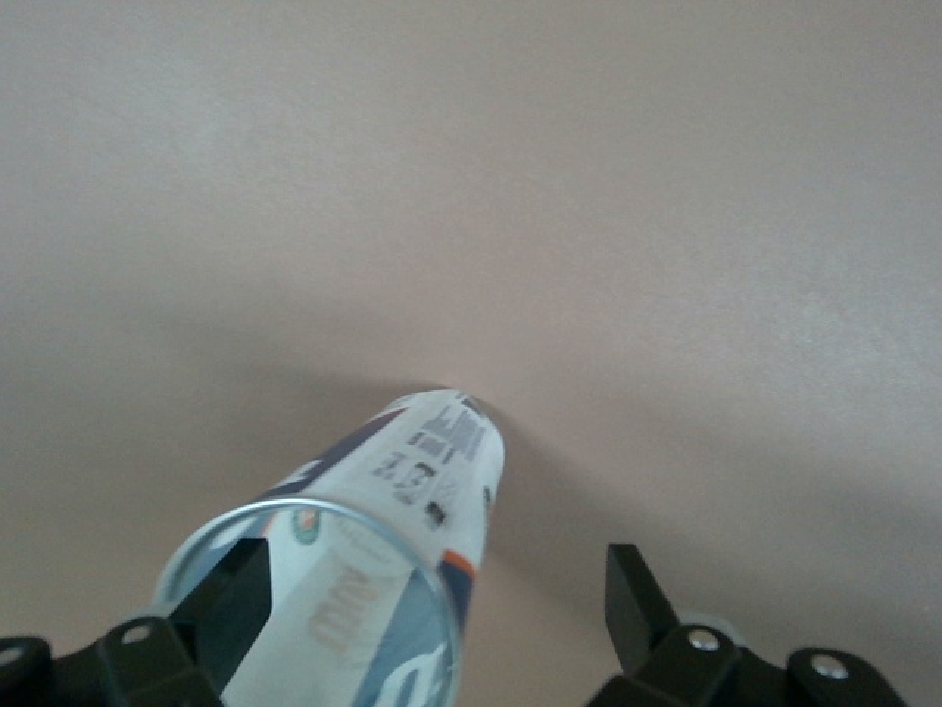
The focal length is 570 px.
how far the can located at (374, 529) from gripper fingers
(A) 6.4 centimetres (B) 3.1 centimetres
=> (B) 3.1 centimetres
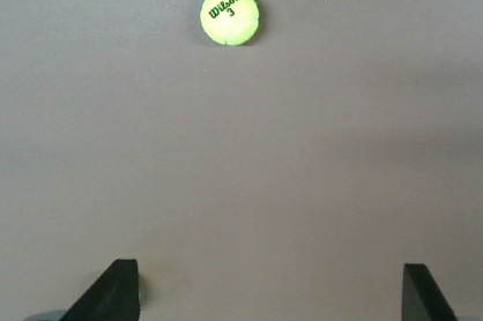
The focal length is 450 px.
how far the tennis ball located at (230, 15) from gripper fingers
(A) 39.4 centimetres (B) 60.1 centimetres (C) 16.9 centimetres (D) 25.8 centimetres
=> (A) 39.4 centimetres
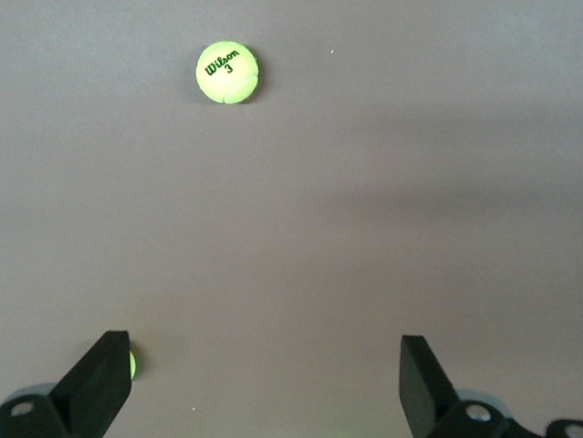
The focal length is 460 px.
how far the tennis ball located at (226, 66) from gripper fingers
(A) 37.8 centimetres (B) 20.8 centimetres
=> (A) 37.8 centimetres
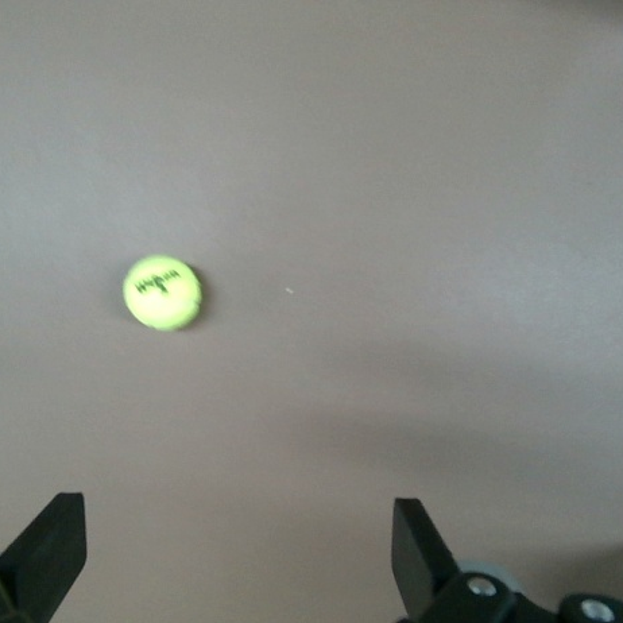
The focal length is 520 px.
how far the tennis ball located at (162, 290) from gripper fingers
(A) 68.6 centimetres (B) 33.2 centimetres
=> (B) 33.2 centimetres
